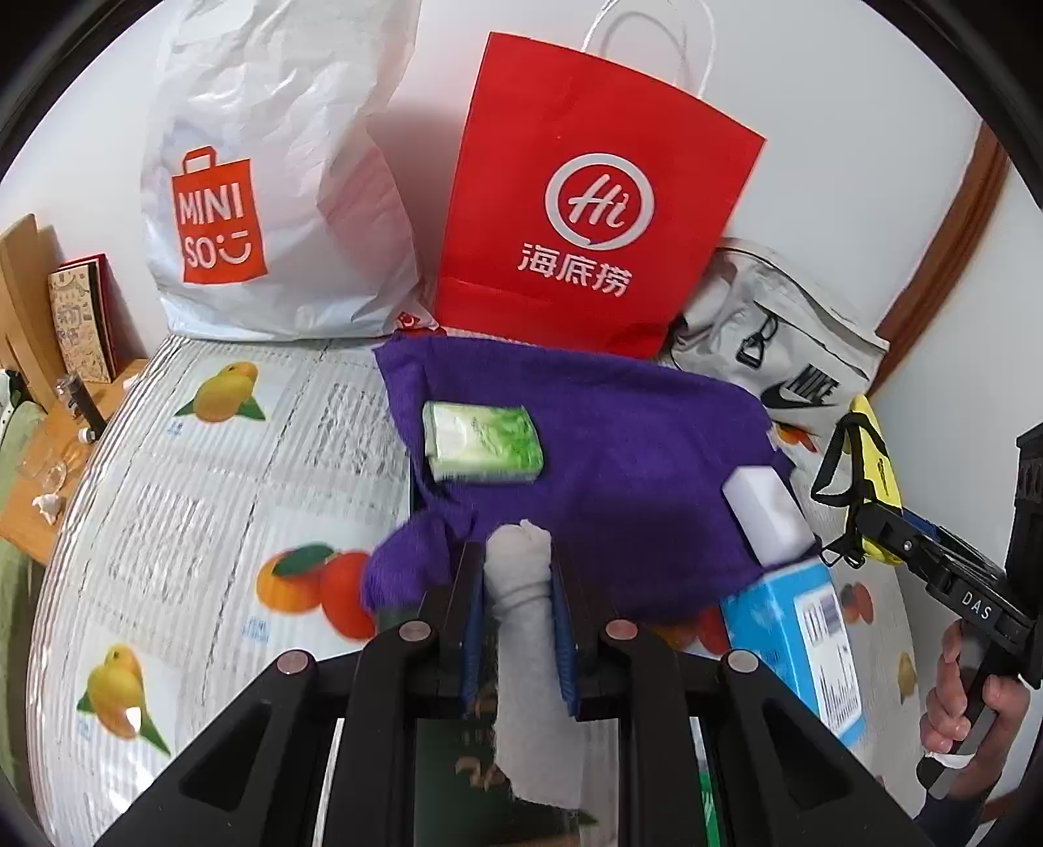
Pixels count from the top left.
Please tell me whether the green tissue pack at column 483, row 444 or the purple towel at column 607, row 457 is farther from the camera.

The purple towel is the more distant one.

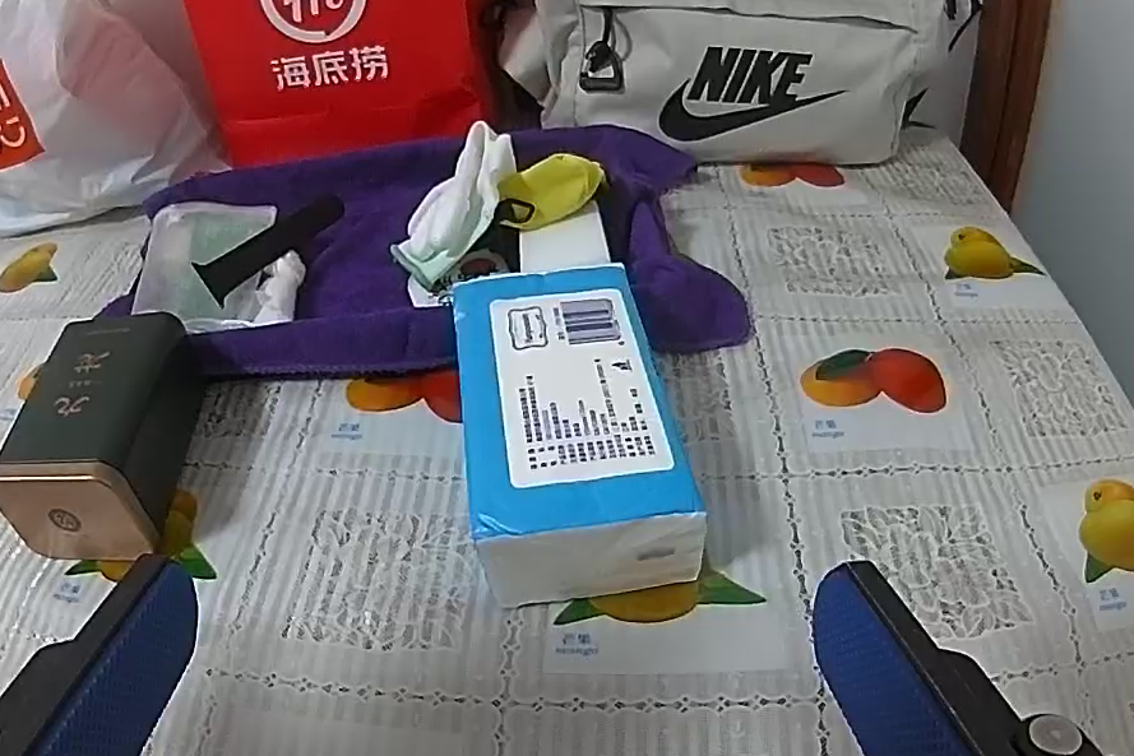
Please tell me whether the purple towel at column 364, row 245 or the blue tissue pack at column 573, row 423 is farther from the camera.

The purple towel is the more distant one.

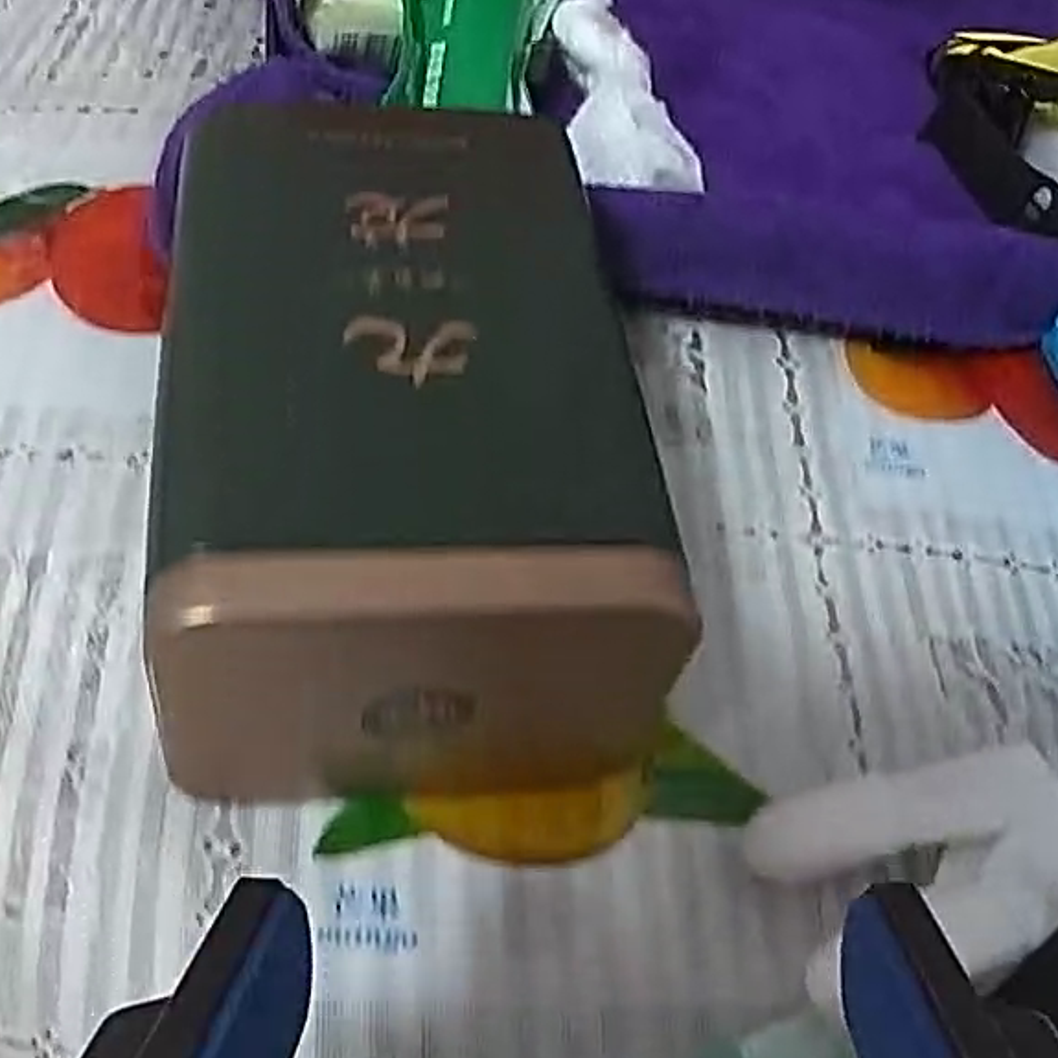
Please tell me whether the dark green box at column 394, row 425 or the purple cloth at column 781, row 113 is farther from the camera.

The purple cloth is the more distant one.

